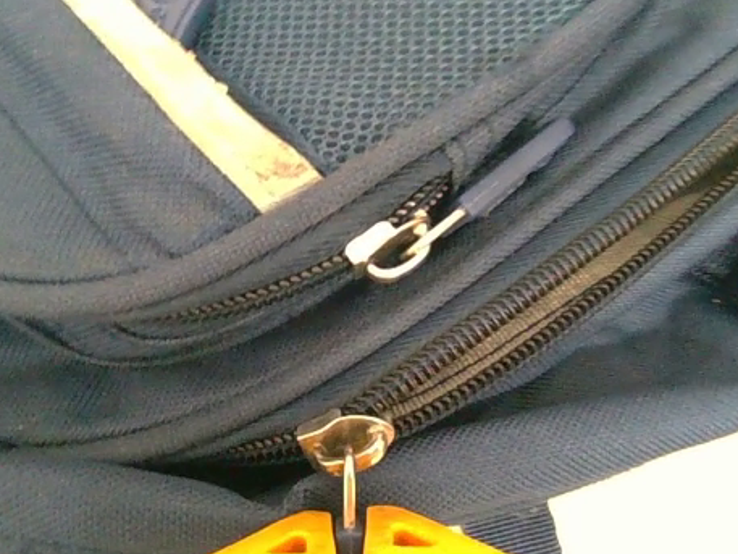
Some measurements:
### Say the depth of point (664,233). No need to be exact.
Roughly 11 centimetres.

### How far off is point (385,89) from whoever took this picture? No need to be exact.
About 9 centimetres.

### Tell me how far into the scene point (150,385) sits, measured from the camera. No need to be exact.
It's 10 centimetres away.

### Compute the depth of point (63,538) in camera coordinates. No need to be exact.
Point (63,538) sits about 10 centimetres away.

